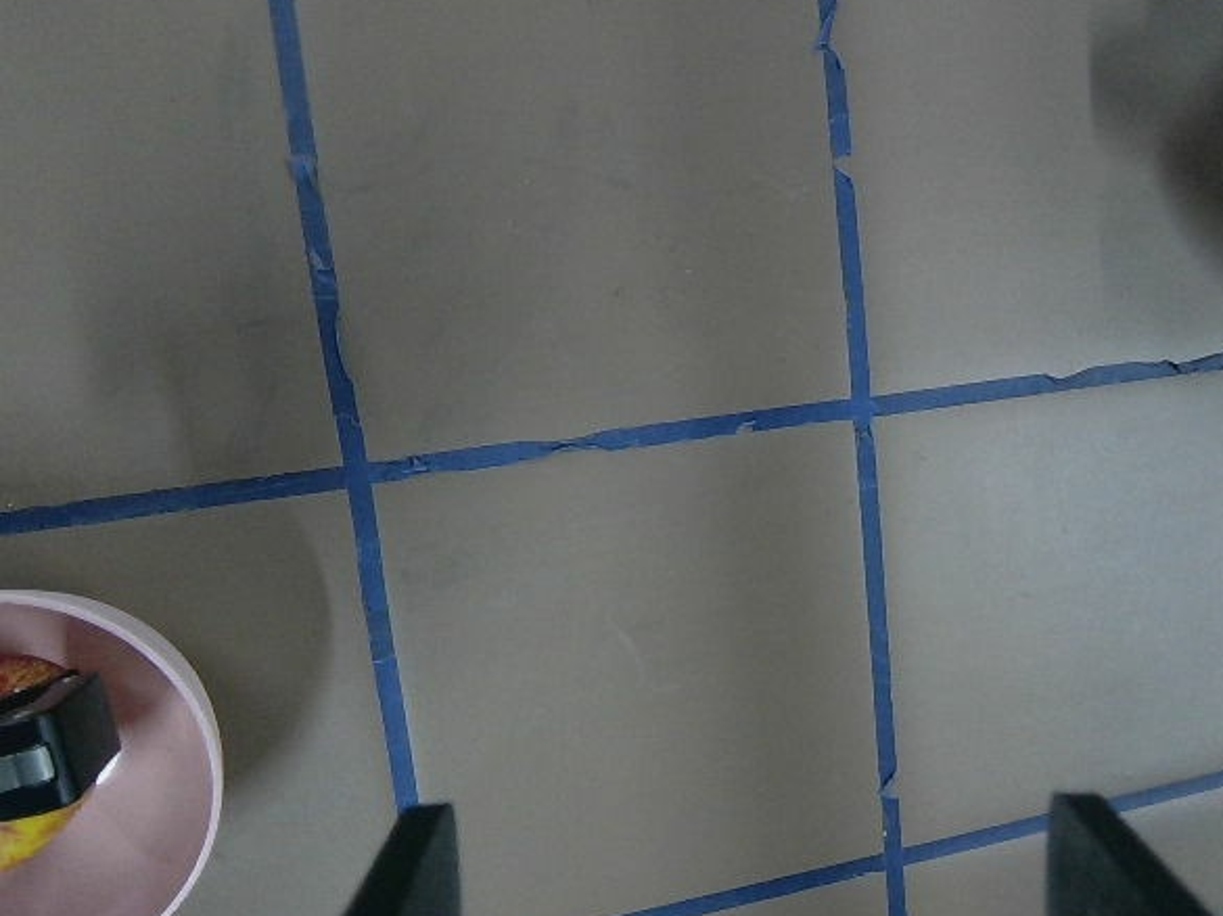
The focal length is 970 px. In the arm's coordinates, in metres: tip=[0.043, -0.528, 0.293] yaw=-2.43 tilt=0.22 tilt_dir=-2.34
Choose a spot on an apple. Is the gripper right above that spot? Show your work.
Apple: at (30, 835)
Going straight down, the gripper lands at: (564, 554)
Gap right in the picture ≈ -0.204 m
Gap up in the picture ≈ -0.083 m
Picture right, in the arm's axes = (cos(yaw), sin(yaw)) = (cos(-2.43), sin(-2.43)) = (-0.757, -0.653)
Picture up, in the arm's axes = (-sin(yaw), cos(yaw)) = (0.653, -0.757)
Move = gap right × picture right + gap up × picture up = -0.204 × (-0.757, -0.653) + (-0.083) × (0.653, -0.757) = (0.100, 0.196) m
New position = tip + move = (0.043, -0.528) + (0.100, 0.196) = (0.143, -0.332) m
Distance to move = √(0.100² + 0.196²) = 0.220 m
Lined up (within 0.02 m)? 0.220 ≥ 0.02, so no
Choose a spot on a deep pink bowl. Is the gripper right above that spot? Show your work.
Deep pink bowl: at (128, 858)
Going straight down, the gripper lands at: (564, 554)
Gap right in the picture ≈ -0.183 m
Gap up in the picture ≈ -0.111 m
Picture right, in the arm's axes = (cos(yaw), sin(yaw)) = (cos(-2.43), sin(-2.43)) = (-0.757, -0.653)
Picture up, in the arm's axes = (-sin(yaw), cos(yaw)) = (0.653, -0.757)
Move = gap right × picture right + gap up × picture up = -0.183 × (-0.757, -0.653) + (-0.111) × (0.653, -0.757) = (0.066, 0.204) m
New position = tip + move = (0.043, -0.528) + (0.066, 0.204) = (0.109, -0.324) m
Distance to move = √(0.066² + 0.204²) = 0.214 m
Lined up (within 0.02 m)? 0.214 ≥ 0.02, so no
